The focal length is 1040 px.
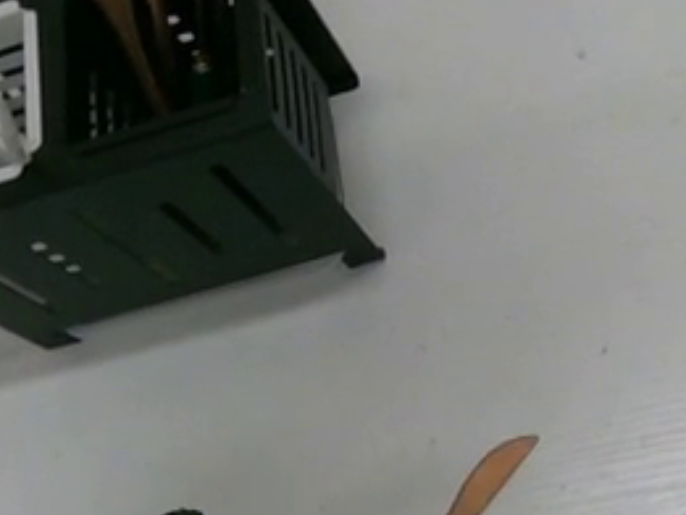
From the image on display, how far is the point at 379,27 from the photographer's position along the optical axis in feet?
1.856

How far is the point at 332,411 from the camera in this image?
1.604ft

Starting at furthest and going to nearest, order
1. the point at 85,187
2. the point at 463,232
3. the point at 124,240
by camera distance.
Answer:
the point at 463,232 > the point at 124,240 > the point at 85,187

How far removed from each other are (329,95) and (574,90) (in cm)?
12.6

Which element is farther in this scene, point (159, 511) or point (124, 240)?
point (159, 511)

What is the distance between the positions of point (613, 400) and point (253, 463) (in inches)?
6.76

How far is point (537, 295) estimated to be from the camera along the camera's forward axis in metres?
0.474

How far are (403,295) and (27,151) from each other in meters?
0.174

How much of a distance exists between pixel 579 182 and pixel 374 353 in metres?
0.126

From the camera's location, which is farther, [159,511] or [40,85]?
[159,511]

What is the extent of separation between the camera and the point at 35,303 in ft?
1.673

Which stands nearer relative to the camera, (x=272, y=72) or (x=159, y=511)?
(x=272, y=72)

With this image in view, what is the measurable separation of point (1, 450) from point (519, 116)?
0.311 metres

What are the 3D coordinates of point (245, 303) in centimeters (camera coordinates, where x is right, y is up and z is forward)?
(-4.7, -2.4, 52.9)

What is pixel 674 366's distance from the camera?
0.437 metres

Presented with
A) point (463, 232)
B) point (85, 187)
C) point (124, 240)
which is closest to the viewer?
point (85, 187)

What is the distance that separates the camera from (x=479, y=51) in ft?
1.763

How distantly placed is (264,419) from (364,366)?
2.15 inches

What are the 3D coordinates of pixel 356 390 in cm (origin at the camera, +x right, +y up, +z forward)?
(0.7, -6.2, 48.9)

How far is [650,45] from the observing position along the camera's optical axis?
0.503 m

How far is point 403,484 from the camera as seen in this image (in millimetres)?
461

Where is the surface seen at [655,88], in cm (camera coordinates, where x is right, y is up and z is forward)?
(14.9, 8.1, 49.4)

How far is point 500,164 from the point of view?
1.667 feet
